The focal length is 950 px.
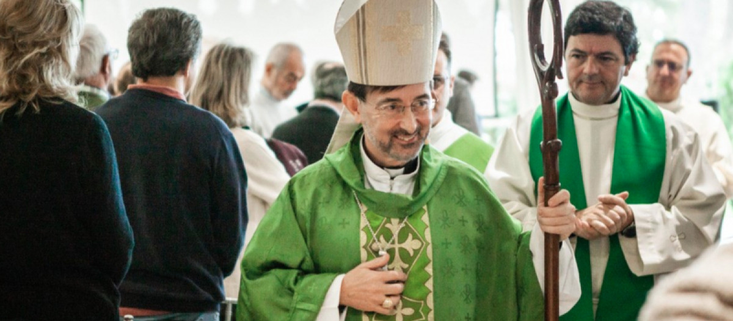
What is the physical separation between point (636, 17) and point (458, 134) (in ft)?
17.7

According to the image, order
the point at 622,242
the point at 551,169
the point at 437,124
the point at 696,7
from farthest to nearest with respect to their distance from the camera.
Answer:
the point at 696,7, the point at 437,124, the point at 622,242, the point at 551,169

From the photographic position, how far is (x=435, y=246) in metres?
2.56

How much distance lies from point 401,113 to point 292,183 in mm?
364

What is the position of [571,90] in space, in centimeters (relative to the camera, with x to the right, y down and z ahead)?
(71, -24, 328)

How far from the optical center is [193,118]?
3150mm

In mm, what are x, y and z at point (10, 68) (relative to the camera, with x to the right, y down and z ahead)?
(-945, -243, 2520)

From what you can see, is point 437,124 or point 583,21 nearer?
point 583,21

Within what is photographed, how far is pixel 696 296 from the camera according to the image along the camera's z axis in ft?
3.18

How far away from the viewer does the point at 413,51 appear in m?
2.62

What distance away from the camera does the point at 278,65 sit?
239 inches

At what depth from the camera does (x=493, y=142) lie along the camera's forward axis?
31.3 feet

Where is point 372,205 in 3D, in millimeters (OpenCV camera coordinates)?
(17, 123, 2586)

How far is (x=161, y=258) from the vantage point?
10.2ft

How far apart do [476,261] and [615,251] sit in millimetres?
778

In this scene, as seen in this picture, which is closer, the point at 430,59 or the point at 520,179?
the point at 430,59

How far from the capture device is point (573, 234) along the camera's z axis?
122 inches

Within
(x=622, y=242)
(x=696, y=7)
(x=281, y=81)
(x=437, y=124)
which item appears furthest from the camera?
(x=696, y=7)

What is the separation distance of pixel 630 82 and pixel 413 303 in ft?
19.0

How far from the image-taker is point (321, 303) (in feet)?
8.05

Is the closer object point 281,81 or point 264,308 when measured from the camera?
point 264,308

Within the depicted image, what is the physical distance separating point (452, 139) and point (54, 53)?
1.67m

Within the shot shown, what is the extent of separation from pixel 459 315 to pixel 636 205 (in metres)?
0.86
